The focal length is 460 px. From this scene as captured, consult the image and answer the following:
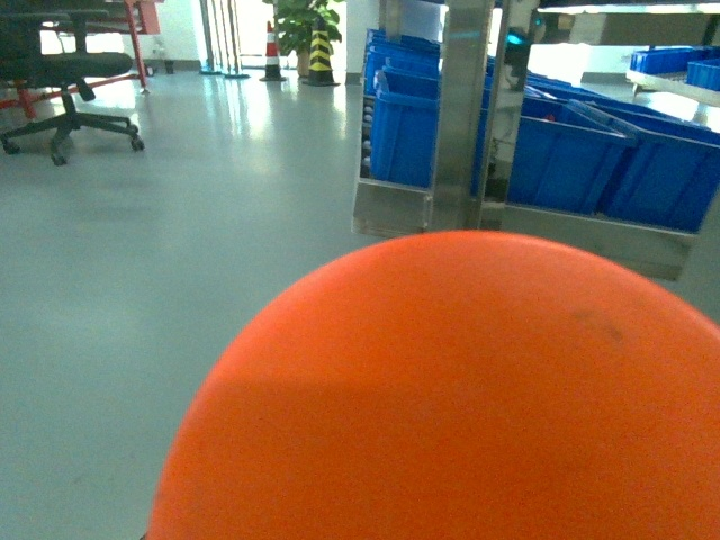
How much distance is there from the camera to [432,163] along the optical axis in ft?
2.468

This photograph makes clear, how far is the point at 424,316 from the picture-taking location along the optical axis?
3.21 inches

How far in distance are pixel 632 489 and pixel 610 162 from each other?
0.925 metres

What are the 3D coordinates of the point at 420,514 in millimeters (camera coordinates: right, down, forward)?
(8, 34, 65)

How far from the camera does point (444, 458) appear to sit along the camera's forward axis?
2.68 inches

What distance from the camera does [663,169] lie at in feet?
2.838

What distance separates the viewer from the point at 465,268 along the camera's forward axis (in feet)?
0.294

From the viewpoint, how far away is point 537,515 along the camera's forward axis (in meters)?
0.063

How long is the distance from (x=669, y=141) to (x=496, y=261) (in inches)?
37.13

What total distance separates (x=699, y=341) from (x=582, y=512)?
0.130 ft

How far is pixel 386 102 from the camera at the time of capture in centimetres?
79.2

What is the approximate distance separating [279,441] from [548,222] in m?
0.880

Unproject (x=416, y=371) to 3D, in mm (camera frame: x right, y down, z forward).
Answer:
(8, 15, 75)

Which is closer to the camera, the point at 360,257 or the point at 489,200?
the point at 360,257

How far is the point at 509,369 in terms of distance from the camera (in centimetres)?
7.5

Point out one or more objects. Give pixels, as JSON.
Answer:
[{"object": "potted green plant", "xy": [298, 17]}, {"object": "yellow-and-black striped post", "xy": [317, 51]}]

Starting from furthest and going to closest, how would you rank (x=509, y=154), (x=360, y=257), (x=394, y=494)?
(x=509, y=154) → (x=360, y=257) → (x=394, y=494)

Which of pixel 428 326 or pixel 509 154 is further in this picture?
pixel 509 154
